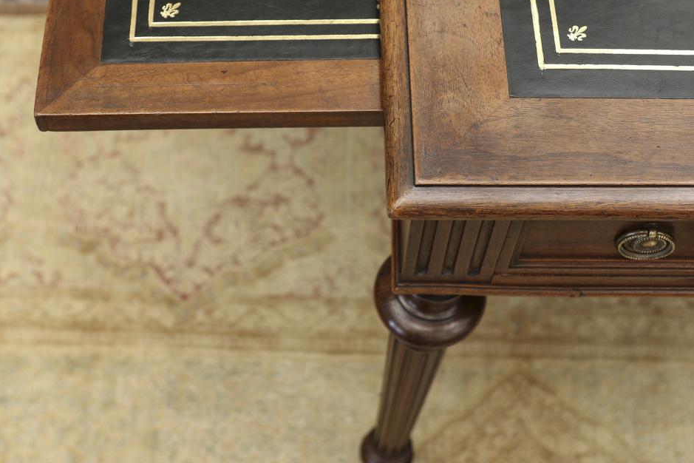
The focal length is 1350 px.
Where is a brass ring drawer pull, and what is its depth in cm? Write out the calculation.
Position in the image: (645, 243)
Edge pixels: (615, 245), (675, 242)
Size in the image = sqrt((675 - 615)^2 + (245 - 242)^2) = 60 px
Real size ≈ 5.0 cm
Distance from the camera = focal length * real size / size in the image = 1350 * 5.0 / 60 = 112.5 cm
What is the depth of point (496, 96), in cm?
107.3
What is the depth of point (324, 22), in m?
1.153
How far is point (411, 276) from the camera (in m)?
1.167
